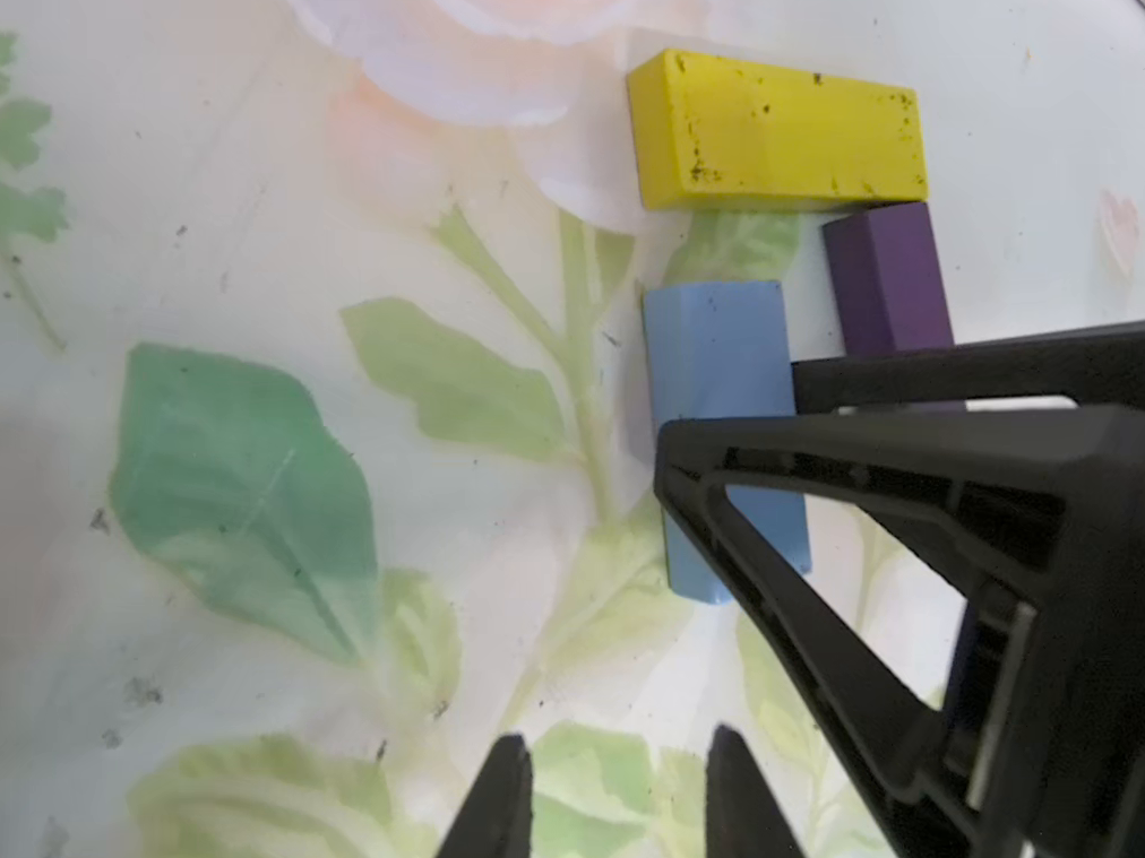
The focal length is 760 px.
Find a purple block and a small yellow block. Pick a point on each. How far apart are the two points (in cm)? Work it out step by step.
Purple block: pixel (887, 275), depth ≈ 19.4 cm
Small yellow block: pixel (758, 138), depth ≈ 17.0 cm
Gap in the image plane ≈ 4.6 cm
Depth gap = 19.4 - 17.0 = 2.4 cm
Distance = √(gap in the image plane² + depth gap²) = √(4.6² + 2.4²) = 5.2 cm
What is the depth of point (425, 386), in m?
0.134
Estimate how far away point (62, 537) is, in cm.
10.3
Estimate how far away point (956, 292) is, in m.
0.238
